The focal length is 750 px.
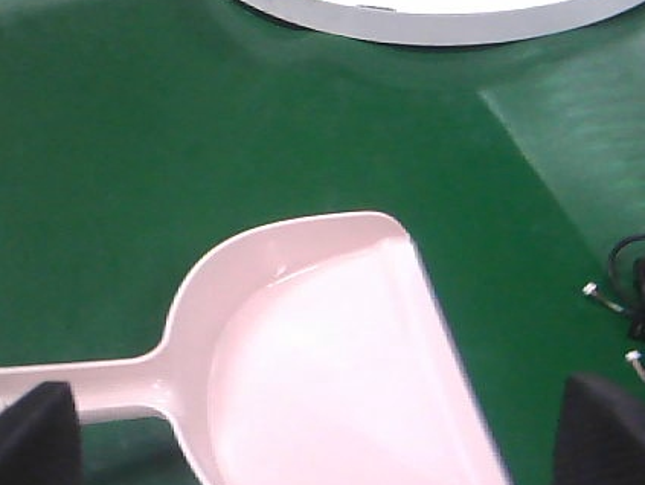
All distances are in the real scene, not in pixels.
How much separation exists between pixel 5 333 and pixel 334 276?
0.699 feet

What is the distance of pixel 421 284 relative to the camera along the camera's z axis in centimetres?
48.5

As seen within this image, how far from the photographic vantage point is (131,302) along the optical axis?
493mm

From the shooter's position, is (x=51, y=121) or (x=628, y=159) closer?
(x=628, y=159)

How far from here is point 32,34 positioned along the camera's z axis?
0.688 m

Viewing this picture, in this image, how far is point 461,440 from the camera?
41.8 centimetres

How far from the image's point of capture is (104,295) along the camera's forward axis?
0.498 m

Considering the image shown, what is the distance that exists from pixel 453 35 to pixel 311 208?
20.9 cm

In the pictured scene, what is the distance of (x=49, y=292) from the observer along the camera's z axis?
0.501 meters

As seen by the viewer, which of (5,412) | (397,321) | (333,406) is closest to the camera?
(5,412)

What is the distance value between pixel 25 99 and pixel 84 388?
345 millimetres

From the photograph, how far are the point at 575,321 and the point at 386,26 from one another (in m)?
0.300

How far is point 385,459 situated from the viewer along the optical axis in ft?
1.361

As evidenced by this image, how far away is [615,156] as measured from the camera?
0.554 meters

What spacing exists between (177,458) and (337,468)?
0.090 m

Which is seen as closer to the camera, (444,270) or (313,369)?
(313,369)

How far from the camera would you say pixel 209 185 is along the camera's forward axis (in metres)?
0.558

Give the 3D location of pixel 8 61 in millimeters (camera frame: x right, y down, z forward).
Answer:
(-275, -158, 663)

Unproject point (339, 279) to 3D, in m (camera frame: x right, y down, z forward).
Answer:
(0.011, 0.024, 0.491)

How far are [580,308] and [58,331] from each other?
330 millimetres

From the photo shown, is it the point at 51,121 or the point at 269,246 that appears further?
the point at 51,121

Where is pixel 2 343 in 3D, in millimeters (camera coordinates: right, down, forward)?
(-201, 64, 476)

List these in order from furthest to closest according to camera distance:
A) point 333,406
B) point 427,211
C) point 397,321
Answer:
1. point 427,211
2. point 397,321
3. point 333,406
